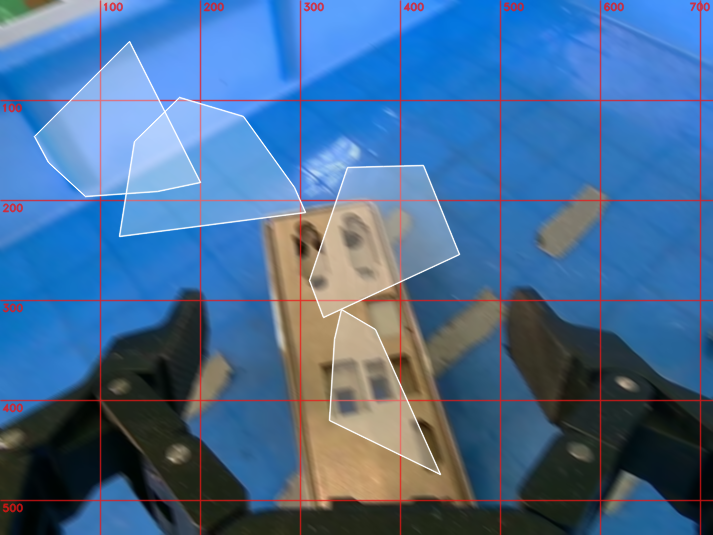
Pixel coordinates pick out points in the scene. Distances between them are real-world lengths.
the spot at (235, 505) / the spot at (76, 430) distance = 1.8in
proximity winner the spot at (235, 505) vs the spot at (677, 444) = the spot at (235, 505)
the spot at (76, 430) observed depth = 3.8in
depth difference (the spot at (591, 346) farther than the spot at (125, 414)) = 1.3in
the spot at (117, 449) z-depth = 4.0in
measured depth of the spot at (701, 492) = 4.0in
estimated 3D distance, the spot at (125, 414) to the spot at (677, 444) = 4.4in
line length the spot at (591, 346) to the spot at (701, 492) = 1.5in
